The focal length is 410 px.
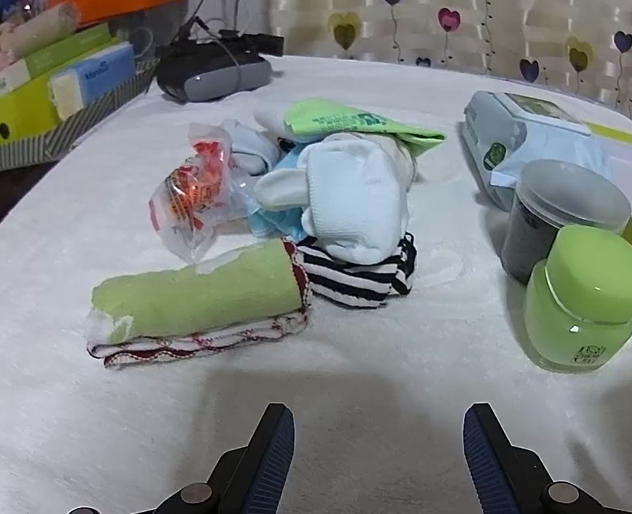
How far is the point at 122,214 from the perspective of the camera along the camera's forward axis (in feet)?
0.97

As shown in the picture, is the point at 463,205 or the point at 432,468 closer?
the point at 432,468

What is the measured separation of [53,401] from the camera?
172mm

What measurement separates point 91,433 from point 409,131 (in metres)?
0.25

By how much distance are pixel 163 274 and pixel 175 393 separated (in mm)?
56

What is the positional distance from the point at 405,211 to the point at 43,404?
0.718 feet

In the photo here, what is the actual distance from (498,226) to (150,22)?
792mm

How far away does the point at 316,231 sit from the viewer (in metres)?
0.20

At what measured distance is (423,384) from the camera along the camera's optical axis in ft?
0.57

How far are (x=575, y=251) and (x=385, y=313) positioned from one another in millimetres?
100

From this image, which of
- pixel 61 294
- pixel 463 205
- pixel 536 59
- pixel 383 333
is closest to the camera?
pixel 383 333

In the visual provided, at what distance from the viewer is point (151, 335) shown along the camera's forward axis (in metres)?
0.17

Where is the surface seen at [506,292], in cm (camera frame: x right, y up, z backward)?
(10.8, -1.9, -21.6)

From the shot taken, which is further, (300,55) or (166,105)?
(300,55)

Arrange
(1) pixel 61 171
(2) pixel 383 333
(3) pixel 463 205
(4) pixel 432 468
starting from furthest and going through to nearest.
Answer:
(1) pixel 61 171 > (3) pixel 463 205 > (2) pixel 383 333 > (4) pixel 432 468

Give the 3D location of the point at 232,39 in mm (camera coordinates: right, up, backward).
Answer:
(-120, 294, -492)

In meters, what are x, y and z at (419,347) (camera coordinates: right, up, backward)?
(0.050, -0.043, -0.191)

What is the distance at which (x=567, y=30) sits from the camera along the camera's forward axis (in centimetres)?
62.3

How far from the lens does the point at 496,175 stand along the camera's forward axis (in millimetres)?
253

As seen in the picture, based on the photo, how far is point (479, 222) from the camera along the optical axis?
0.880ft

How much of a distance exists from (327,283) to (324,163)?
6.0cm

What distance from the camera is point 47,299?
0.23m

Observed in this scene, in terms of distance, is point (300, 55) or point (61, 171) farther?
point (300, 55)
